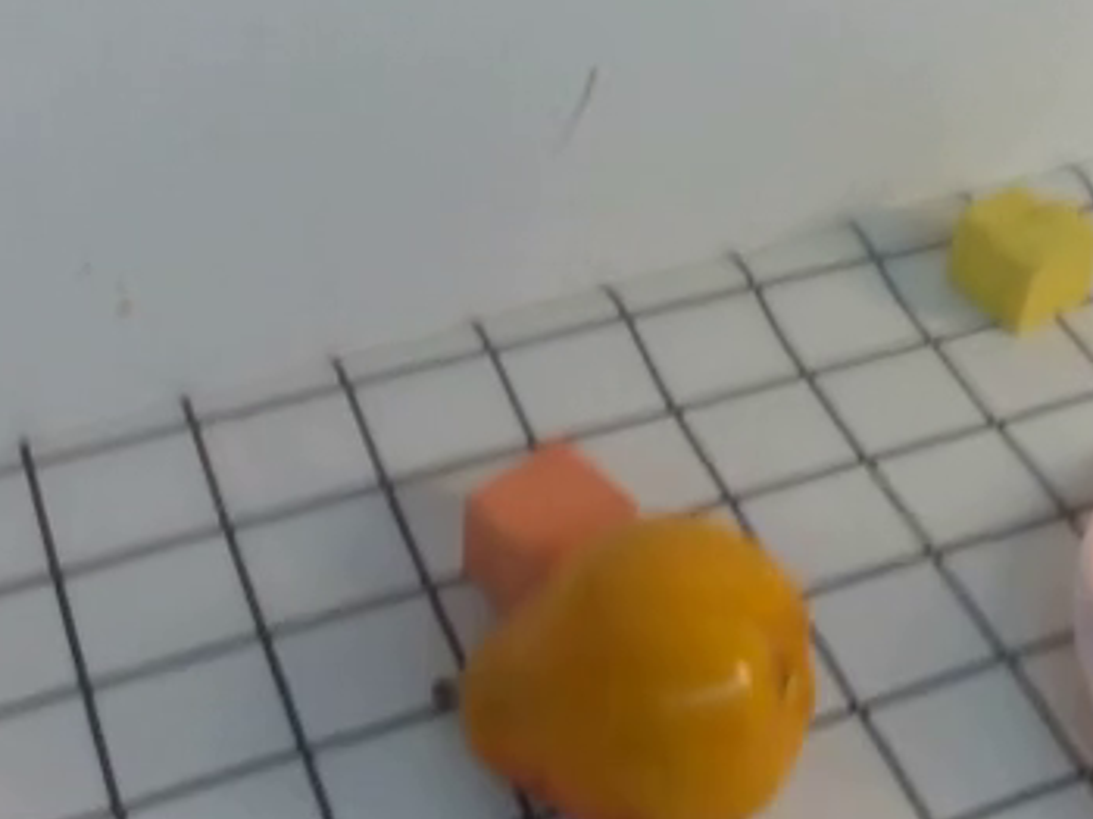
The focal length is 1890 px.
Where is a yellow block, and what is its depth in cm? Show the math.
Pixel: (1025, 251)
Edges: (954, 238), (1090, 284)
Size in pixels = sqrt((1090 - 954)**2 + (284 - 238)**2) = 144 px
Physical size ~ 5.0 cm
Depth = focal length * physical size / size in pixels = 1890 * 5.0 / 144 = 65.6 cm
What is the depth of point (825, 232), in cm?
69.9
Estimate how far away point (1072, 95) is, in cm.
71.7
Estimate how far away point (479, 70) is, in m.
0.578
